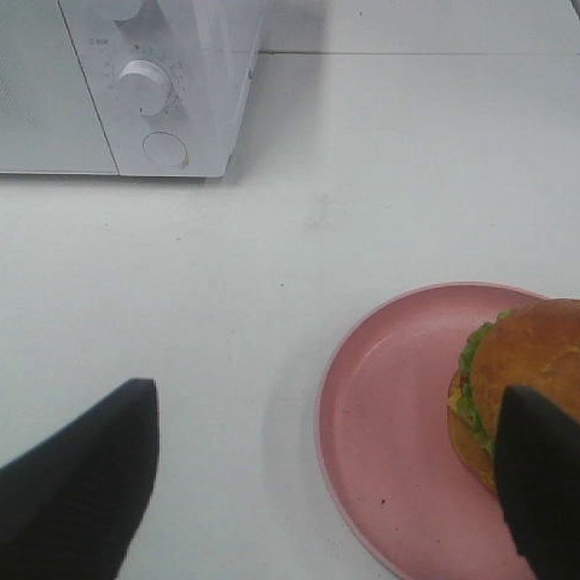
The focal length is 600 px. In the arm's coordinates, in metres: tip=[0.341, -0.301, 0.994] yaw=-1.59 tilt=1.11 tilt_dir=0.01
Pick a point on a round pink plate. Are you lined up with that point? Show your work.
Round pink plate: at (388, 448)
Where the gripper would land if lowered vertically: below the picture
Gap right in the picture ~ 0.027 m
Gap up in the picture ~ 0.108 m
Picture right, in the arm's axes = (cos(yaw), sin(yaw)) = (cos(-1.59), sin(-1.59)) = (-0.019, -1.000)
Picture up, in the arm's axes = (-sin(yaw), cos(yaw)) = (1.000, -0.019)
Move = gap right * picture right + gap up * picture up = 0.027 * (-0.019, -1.000) + 0.108 * (1.000, -0.019) = (0.107, -0.029) m
Goal = tip + move = (0.341, -0.301) + (0.107, -0.029) = (0.448, -0.330) m
Distance to move = sqrt(0.107**2 + (-0.029)**2) = 0.111 m
Lined up (within 0.02 m)? 0.111 >= 0.02, so no
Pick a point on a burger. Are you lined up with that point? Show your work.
Burger: at (575, 376)
Where the gripper would land if lowered vertically: below the picture
Gap right in the picture ~ 0.108 m
Gap up in the picture ~ 0.094 m
Picture right, in the arm's axes = (cos(yaw), sin(yaw)) = (cos(-1.59), sin(-1.59)) = (-0.019, -1.000)
Picture up, in the arm's axes = (-sin(yaw), cos(yaw)) = (1.000, -0.019)
Move = gap right * picture right + gap up * picture up = 0.108 * (-0.019, -1.000) + 0.094 * (1.000, -0.019) = (0.092, -0.110) m
Goal = tip + move = (0.341, -0.301) + (0.092, -0.110) = (0.433, -0.411) m
Distance to move = sqrt(0.092**2 + (-0.110)**2) = 0.143 m
Lined up (within 0.02 m)? 0.143 >= 0.02, so no
